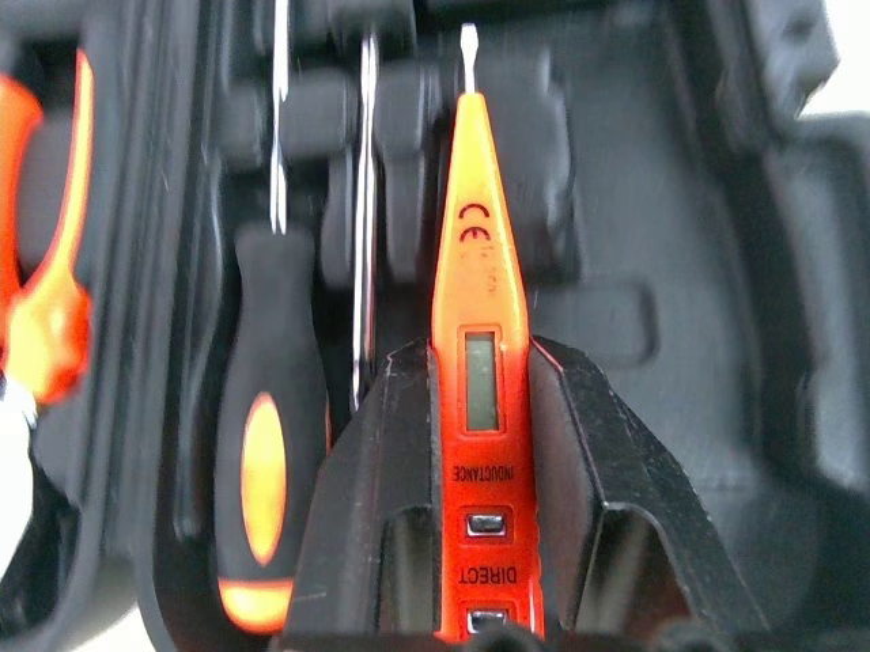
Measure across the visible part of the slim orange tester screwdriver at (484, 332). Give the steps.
Real size ≈ 1.6 cm
Edge pixels: (432, 334), (529, 331)
Size in the image = √((529 - 432)² + (334 - 331)²) = 97 px
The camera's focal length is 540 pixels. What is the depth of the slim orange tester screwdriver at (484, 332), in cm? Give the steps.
Distance from the camera = focal length × real size / size in the image = 540 × 1.6 / 97 = 8.9 cm
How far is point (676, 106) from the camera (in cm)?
12.5
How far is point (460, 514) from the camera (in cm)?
8.6
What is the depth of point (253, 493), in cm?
10.5
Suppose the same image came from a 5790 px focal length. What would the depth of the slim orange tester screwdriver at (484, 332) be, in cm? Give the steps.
Distance from the camera = focal length × real size / size in the image = 5790 × 1.6 / 97 = 95.5 cm
